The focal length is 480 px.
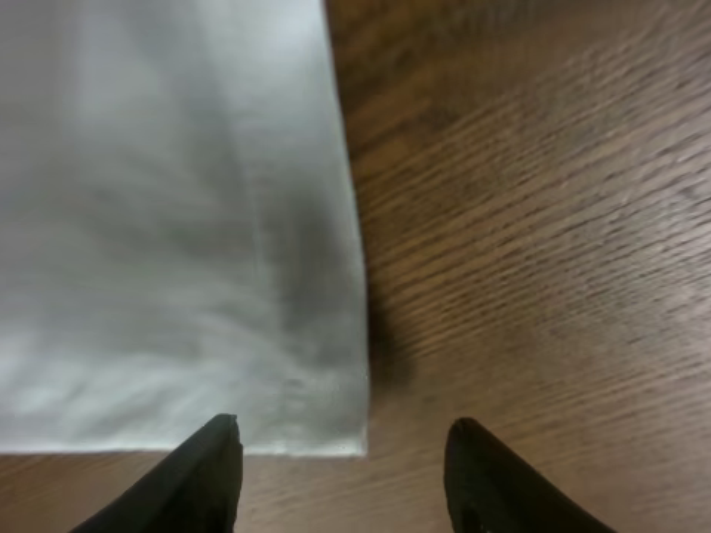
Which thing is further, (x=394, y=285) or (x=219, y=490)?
(x=394, y=285)

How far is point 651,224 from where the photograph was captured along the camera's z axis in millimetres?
89

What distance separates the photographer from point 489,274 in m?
0.097

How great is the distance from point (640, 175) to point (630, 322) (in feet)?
0.101

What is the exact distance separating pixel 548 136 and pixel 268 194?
2.07 inches

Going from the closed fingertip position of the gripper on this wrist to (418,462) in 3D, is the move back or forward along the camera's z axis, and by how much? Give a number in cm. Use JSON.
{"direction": "forward", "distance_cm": 2.8}

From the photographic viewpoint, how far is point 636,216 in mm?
88

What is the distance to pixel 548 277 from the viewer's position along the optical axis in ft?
0.314

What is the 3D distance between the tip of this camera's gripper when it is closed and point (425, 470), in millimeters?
40

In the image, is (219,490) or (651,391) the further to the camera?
(651,391)

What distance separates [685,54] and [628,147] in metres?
0.016

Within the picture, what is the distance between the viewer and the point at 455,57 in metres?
0.080

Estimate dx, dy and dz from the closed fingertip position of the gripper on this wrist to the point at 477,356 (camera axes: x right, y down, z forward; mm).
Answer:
(30, -15, 11)

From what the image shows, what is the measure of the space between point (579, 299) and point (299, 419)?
71 mm

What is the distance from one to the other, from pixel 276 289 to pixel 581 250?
6.2 centimetres

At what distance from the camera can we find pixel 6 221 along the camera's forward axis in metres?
0.106

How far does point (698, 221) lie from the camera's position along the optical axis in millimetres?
88

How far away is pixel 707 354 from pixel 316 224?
0.276 ft

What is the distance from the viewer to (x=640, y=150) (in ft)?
0.273

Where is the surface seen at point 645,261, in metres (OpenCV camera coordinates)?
(0.055, -0.001, 0.092)

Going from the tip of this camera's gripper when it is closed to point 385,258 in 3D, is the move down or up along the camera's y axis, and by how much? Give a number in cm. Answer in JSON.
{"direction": "up", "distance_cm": 3.6}

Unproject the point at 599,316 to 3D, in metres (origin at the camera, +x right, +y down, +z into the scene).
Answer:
(0.049, 0.010, 0.098)

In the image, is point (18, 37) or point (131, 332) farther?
point (131, 332)

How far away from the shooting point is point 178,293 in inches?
4.27

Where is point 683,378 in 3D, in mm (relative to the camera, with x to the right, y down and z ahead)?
(69, 24, 103)
